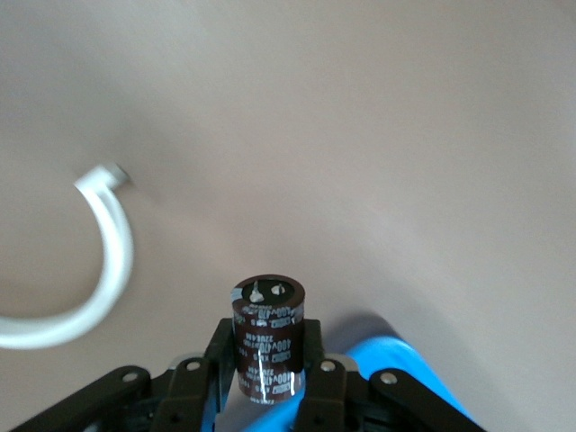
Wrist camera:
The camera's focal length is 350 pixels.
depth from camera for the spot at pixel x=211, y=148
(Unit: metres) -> The spot at pixel x=211, y=148 sits about 0.279 m away.
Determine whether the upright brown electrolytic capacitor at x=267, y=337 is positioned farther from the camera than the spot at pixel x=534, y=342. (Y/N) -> N
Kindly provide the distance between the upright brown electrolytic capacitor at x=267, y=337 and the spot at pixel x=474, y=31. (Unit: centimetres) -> Around 29.1 cm.
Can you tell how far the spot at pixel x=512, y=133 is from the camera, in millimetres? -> Maybe 305 mm.
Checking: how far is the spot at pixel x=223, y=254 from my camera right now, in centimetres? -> Around 30.2 cm.
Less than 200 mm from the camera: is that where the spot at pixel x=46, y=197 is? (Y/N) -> N
